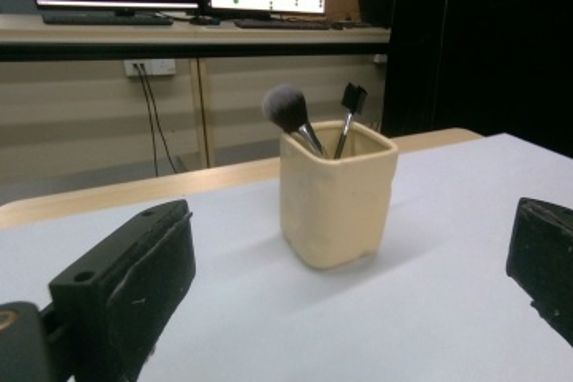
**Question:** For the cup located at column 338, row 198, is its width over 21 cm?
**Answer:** no

